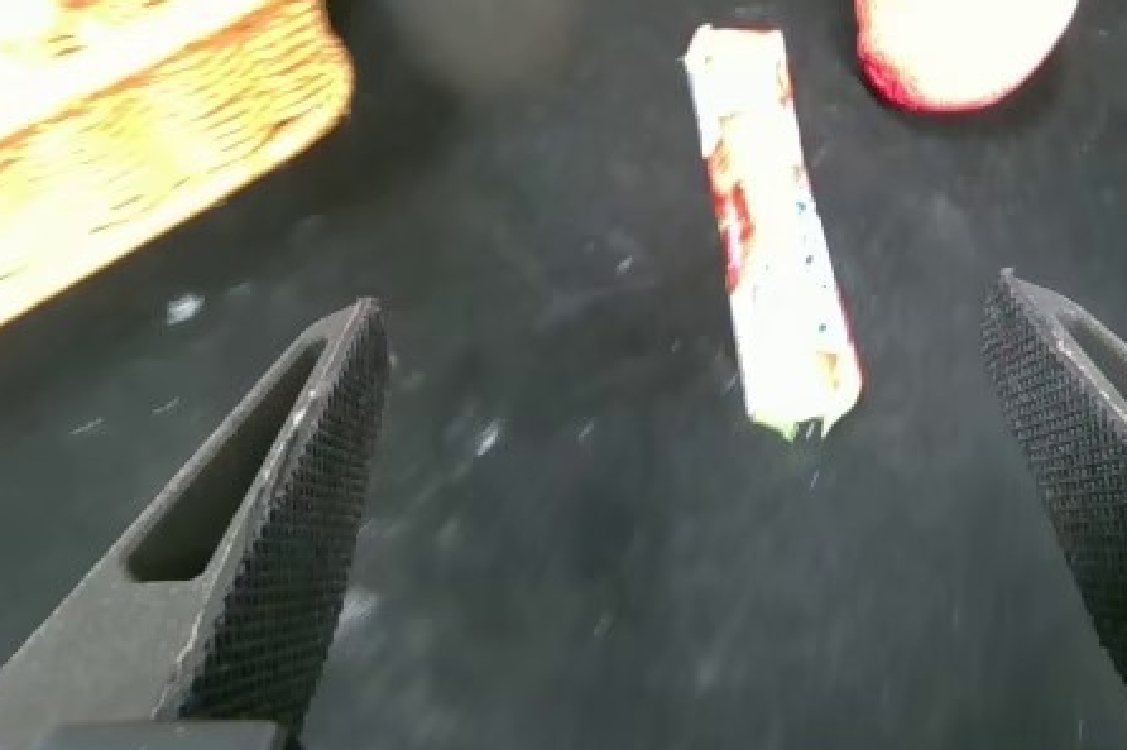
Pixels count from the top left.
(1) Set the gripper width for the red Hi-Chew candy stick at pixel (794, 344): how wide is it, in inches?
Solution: The red Hi-Chew candy stick at pixel (794, 344): about 1.2 in.
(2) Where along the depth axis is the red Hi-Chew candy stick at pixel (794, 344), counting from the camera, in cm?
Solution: Close to 23.5 cm.
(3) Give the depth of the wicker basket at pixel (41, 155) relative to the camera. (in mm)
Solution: That's 183 mm.
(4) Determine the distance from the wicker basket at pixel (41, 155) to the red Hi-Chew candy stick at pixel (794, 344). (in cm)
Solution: I'd say 19.3 cm.
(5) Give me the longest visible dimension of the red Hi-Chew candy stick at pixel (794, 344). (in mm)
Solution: That's around 130 mm.
